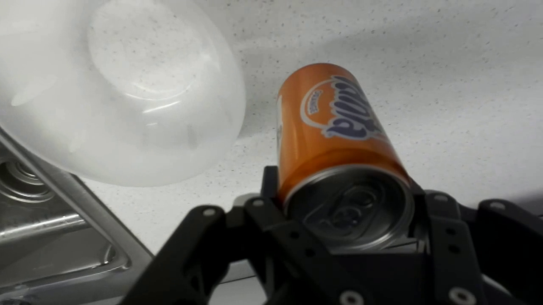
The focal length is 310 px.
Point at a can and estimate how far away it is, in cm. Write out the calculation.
Location: (344, 193)
Edge pixels: (278, 192), (386, 134)
Span in the image = √((386 − 278)² + (192 − 134)²) = 123 px
True span ≈ 5.6 cm
Distance = focal length × true span / span in the image = 310 × 5.6 / 123 = 14.1 cm
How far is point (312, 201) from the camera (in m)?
0.132
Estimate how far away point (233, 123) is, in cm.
27.5
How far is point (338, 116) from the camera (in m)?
0.145
